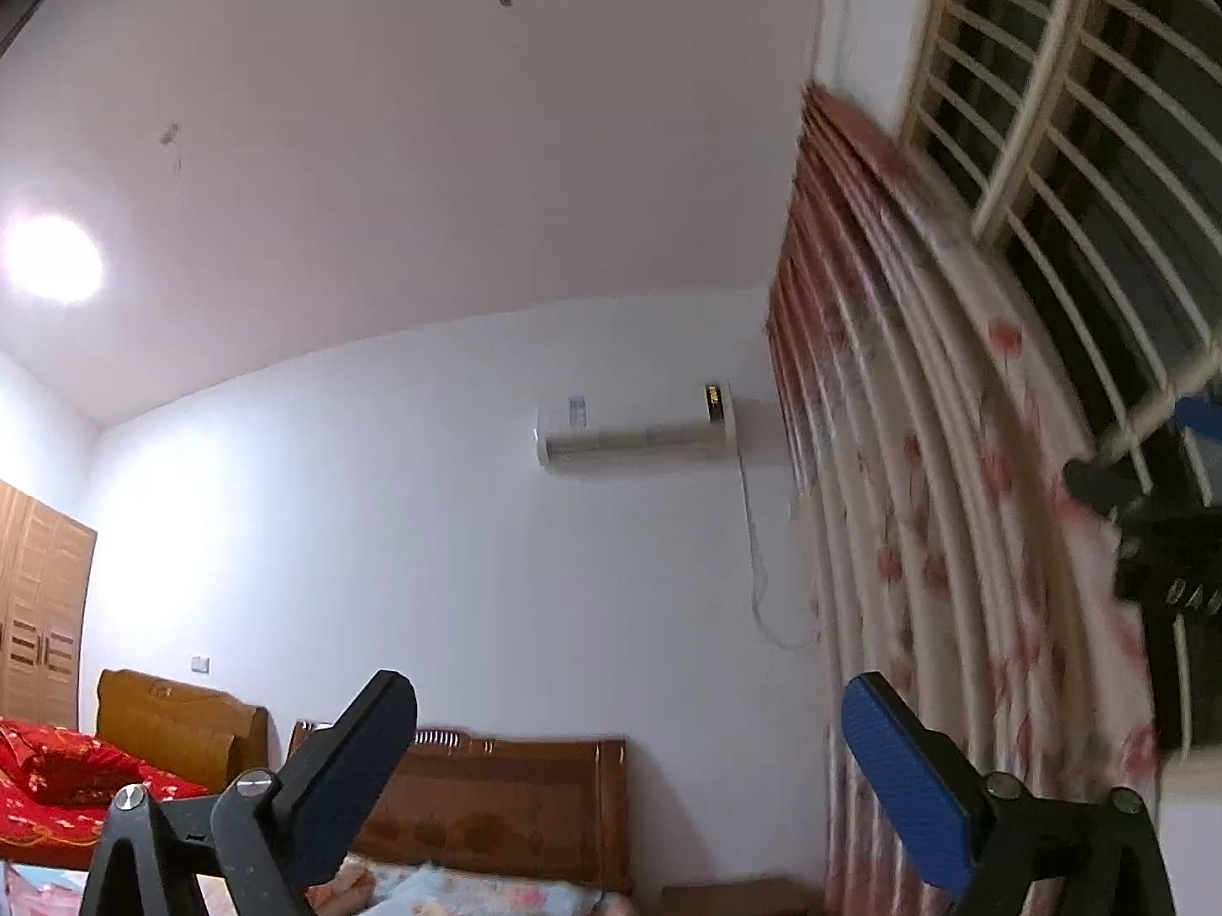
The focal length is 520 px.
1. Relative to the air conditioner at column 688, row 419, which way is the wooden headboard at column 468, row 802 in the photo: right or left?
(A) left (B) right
A
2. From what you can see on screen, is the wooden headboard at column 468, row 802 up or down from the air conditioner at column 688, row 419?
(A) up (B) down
B
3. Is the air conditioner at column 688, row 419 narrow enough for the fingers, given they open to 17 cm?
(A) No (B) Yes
A
